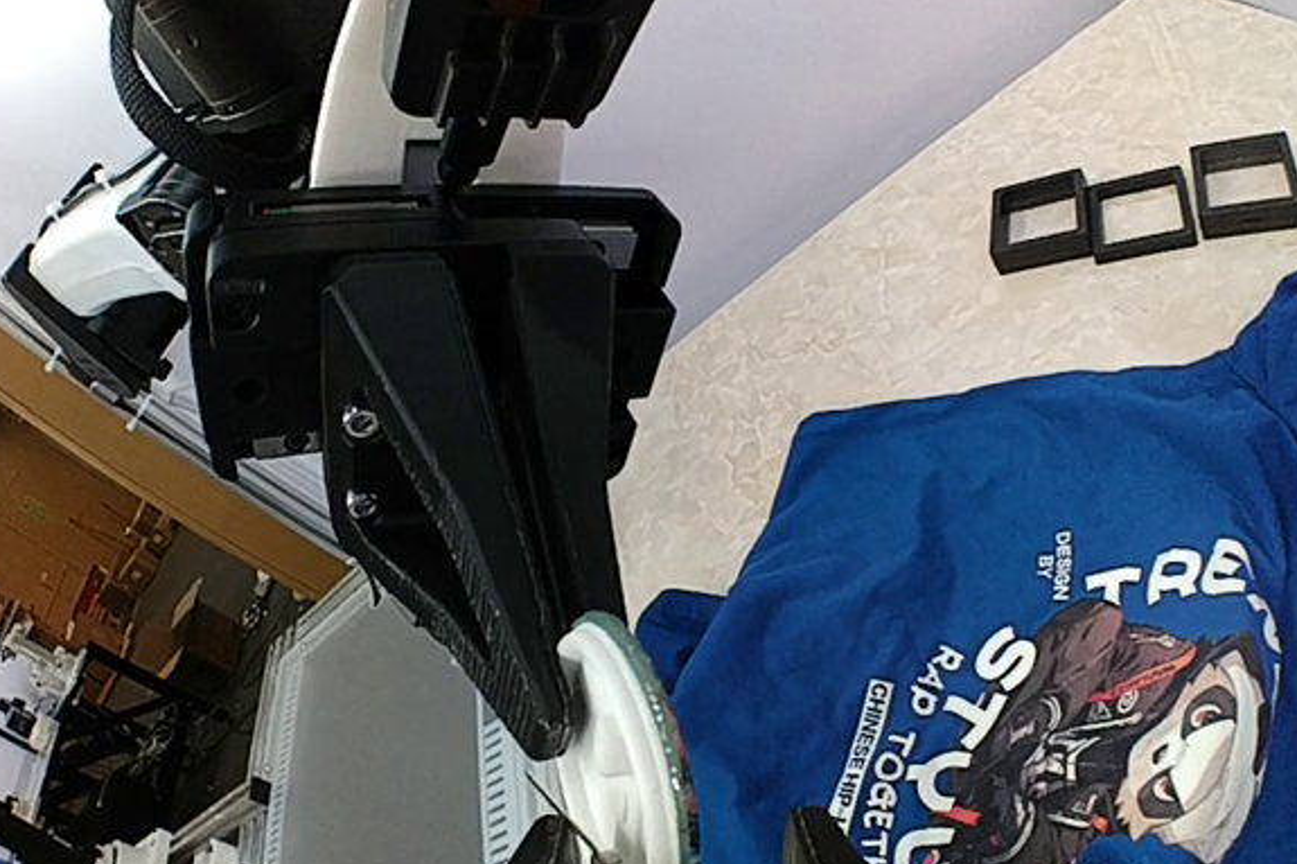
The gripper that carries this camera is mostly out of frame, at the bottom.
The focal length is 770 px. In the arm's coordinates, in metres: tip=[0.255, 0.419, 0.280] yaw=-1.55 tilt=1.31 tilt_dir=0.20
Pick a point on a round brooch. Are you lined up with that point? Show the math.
Round brooch: pixel (625, 772)
Spot straight below the gripper: (673, 840)
Error right in the picture ≈ 0.005 m, ignoring height (the point only appears left of the landing spot because of the viewpoint)
Error up in the picture ≈ 0.003 m
Picture right, in the arm's axes = (cos(yaw), sin(yaw)) = (cos(-1.55), sin(-1.55)) = (0.021, -1.000)
Picture up, in the arm's axes = (-sin(yaw), cos(yaw)) = (1.000, 0.021)
Move = error right * picture right + error up * picture up = 0.005 * (0.021, -1.000) + 0.003 * (1.000, 0.021) = (0.003, -0.005) m
Goal = tip + move = (0.255, 0.419) + (0.003, -0.005) = (0.258, 0.414) m
Length of the move = sqrt(0.003^2 + (-0.005)^2) = 0.006 m
Lined up (within 0.02 m)? 0.006 < 0.02, so yes
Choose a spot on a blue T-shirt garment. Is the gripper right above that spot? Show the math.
Blue T-shirt garment: pixel (1020, 580)
Spot straight below the gripper: (673, 840)
Error right in the picture ≈ 0.038 m
Error up in the picture ≈ 0.176 m
Picture right, in the arm's axes = (cos(yaw), sin(yaw)) = (cos(-1.55), sin(-1.55)) = (0.021, -1.000)
Picture up, in the arm's axes = (-sin(yaw), cos(yaw)) = (1.000, 0.021)
Move = error right * picture right + error up * picture up = 0.038 * (0.021, -1.000) + 0.176 * (1.000, 0.021) = (0.177, -0.034) m
Goal = tip + move = (0.255, 0.419) + (0.177, -0.034) = (0.432, 0.385) m
Length of the move = sqrt(0.177^2 + (-0.034)^2) = 0.180 m
Lined up (within 0.02 m)? 0.180 >= 0.02, so no
